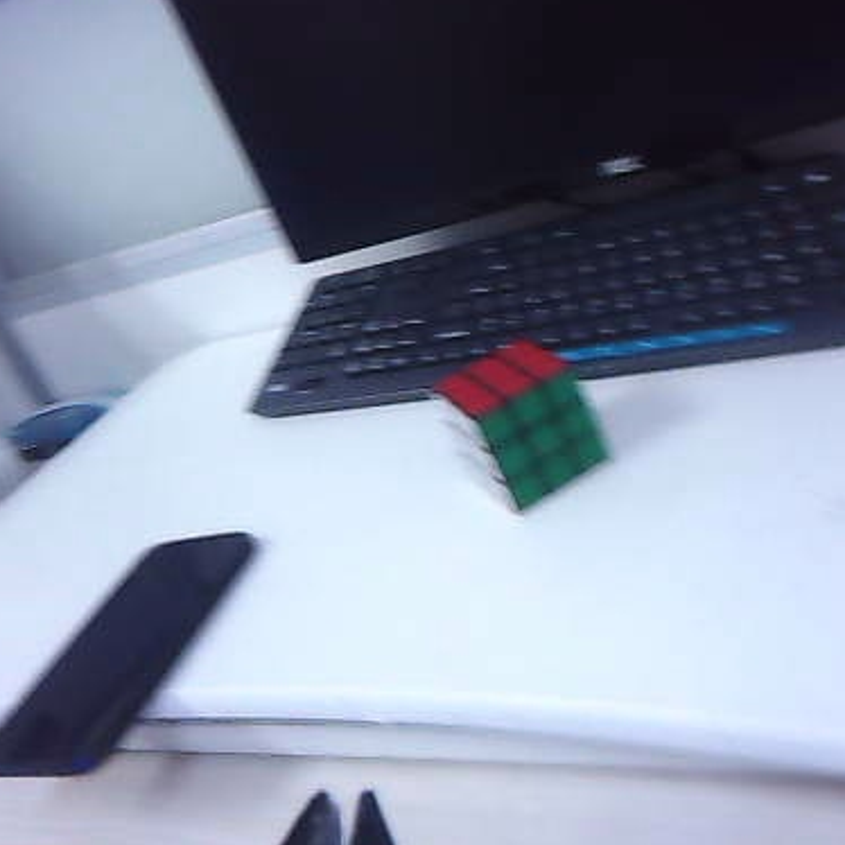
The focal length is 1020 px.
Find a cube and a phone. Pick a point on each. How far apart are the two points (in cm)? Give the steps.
Cube: pixel (523, 423), depth ~ 49.1 cm
Phone: pixel (123, 647), depth ~ 52.2 cm
Offset in the image plane ~ 23.1 cm
Depth offset = 52.2 - 49.1 = 3.1 cm
Distance = sqrt(offset in the image plane**2 + depth offset**2) = sqrt(23.1**2 + 3.1**2) = 23.3 cm
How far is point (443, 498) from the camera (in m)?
0.546
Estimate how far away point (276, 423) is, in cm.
72.7
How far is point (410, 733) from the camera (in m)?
0.446
